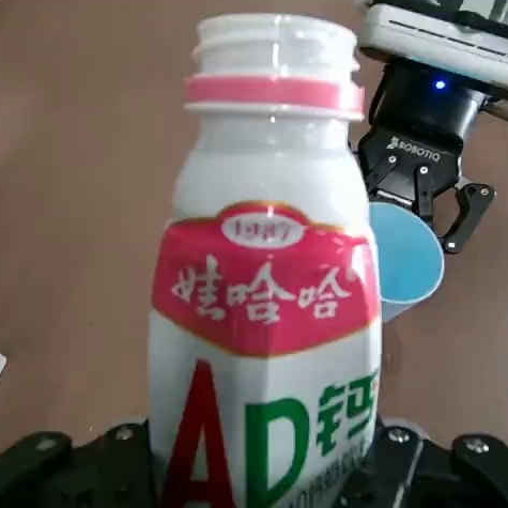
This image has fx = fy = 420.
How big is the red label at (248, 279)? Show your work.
True span ≈ 4.5 cm
Endpoints: (154, 279), (375, 279)
Span in pixels = 375 - 154 = 221 px
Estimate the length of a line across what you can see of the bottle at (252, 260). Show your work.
True span ≈ 4.4 cm
Endpoints: (157, 260), (375, 260)
Span in pixels = 375 - 157 = 218 px
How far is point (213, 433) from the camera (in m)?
0.081
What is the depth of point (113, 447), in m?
0.098
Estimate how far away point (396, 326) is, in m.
0.339
